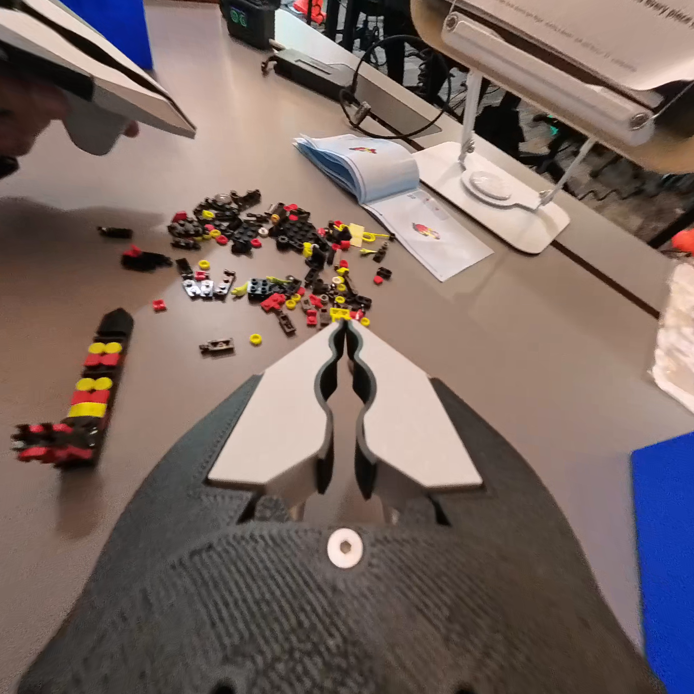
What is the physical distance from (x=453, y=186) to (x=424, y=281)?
0.657 ft

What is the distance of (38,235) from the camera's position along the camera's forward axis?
22.2 cm

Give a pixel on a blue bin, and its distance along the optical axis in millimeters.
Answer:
(664,526), 187 millimeters

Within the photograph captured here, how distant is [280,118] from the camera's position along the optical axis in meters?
0.400

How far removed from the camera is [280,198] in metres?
0.311

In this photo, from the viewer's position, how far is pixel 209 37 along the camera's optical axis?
0.488m

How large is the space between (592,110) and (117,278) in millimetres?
406

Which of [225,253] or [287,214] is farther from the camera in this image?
[287,214]

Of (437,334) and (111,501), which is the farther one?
(437,334)

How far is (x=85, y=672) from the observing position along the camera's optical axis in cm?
3.8

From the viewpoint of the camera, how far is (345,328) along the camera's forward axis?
12.9 cm

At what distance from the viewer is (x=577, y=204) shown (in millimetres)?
464

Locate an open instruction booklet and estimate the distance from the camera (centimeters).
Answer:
[379,176], 33.5 centimeters

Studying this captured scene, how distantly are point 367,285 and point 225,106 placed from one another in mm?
336

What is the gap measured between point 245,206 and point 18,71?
15.2 cm

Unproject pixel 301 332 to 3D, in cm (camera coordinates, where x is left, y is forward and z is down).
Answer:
(3.6, 22.9, -1.1)

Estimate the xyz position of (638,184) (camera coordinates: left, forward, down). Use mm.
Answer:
(-2607, 2607, -1452)

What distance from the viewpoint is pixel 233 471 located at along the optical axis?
0.066 metres

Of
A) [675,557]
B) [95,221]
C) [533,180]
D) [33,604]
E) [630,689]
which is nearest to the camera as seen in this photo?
[630,689]
